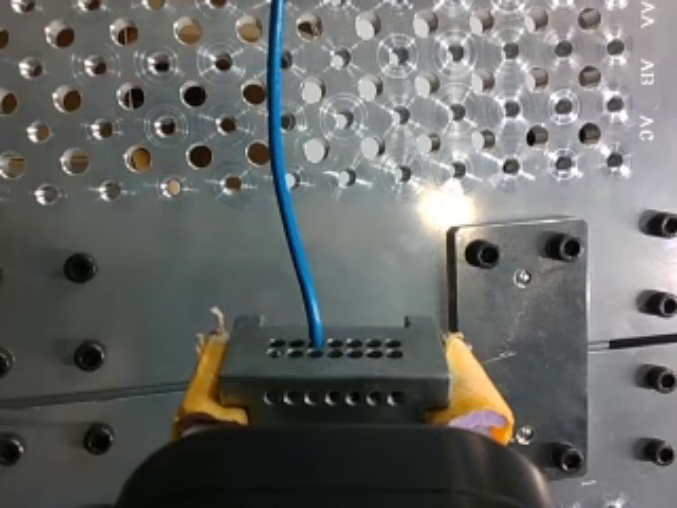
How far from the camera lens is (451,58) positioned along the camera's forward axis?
225 millimetres

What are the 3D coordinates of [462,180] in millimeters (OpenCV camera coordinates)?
(44, -26, 231)

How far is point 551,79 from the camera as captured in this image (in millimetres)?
231

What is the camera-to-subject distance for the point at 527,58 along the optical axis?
0.23 meters

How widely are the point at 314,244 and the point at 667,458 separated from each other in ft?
0.54

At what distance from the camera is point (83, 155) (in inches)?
8.28

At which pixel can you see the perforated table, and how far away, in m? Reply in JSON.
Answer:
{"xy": [32, 286], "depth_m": 0.211}

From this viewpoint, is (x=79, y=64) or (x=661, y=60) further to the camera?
(x=661, y=60)

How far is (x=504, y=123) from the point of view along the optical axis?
0.757ft

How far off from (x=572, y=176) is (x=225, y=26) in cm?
13.4

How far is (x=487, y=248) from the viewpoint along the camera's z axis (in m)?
0.23

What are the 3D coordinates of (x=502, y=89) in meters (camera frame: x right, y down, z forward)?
(0.058, -0.058, 0.229)

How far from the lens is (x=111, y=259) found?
0.703ft

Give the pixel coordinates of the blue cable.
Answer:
(280, 180)

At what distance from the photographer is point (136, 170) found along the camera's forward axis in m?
0.21

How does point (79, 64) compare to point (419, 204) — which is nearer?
point (79, 64)

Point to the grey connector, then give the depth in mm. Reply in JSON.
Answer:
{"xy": [333, 360], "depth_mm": 107}

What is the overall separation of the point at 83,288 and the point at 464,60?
0.501 ft

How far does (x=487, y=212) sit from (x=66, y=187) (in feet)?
0.48
